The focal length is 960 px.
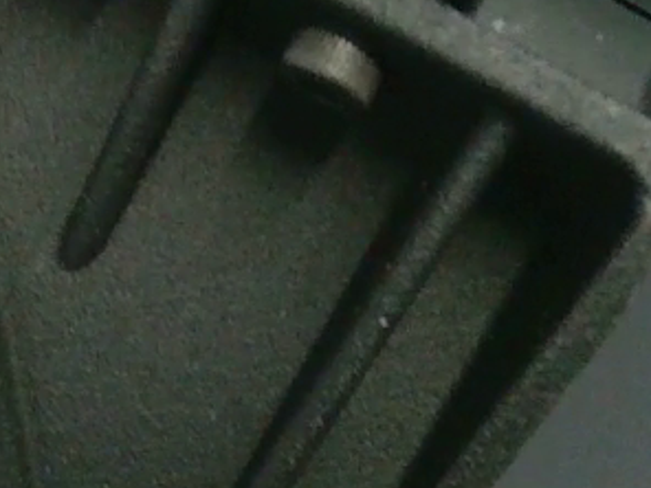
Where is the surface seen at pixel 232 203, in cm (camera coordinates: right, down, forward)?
(-0.8, -0.3, 8.0)

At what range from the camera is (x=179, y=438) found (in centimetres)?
7.9

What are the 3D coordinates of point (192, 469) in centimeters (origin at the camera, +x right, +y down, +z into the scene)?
(-1.1, 1.9, 7.8)

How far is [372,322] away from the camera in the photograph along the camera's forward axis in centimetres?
7.7

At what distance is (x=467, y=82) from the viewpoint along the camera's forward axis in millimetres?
75

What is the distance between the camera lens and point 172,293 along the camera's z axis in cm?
8.0

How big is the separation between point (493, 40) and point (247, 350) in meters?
0.030

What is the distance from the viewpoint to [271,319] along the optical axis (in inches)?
3.12

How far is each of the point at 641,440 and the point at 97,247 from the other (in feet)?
1.285

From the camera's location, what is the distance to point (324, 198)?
7.9 centimetres

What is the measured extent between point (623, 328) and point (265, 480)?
1.400 feet

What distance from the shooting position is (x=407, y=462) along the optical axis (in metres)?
0.078

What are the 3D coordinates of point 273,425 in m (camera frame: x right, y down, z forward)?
(-0.004, 0.015, 0.079)

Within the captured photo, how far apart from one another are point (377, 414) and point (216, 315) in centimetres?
1.5

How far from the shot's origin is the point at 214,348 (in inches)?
3.12

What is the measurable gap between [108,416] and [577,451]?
0.379 meters

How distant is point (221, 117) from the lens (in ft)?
0.260

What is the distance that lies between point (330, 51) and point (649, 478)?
0.381 m
